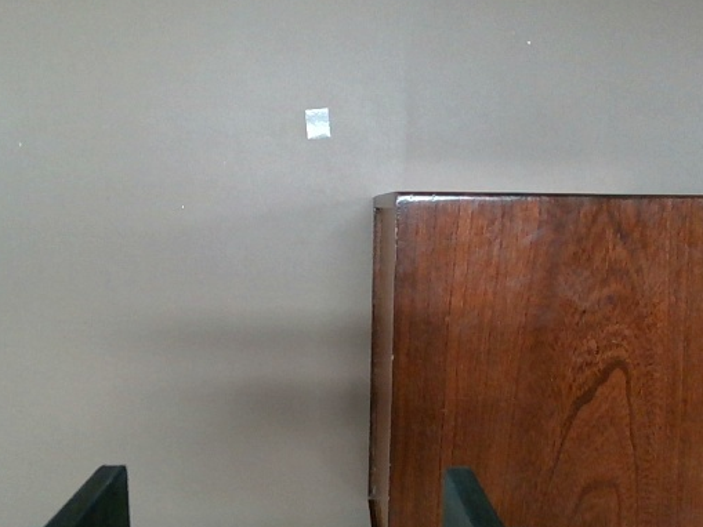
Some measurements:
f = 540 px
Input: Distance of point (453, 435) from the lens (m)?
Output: 0.38 meters, roughly.
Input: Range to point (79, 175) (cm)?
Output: Maybe 54 centimeters.
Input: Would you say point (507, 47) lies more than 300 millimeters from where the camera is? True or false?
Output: true
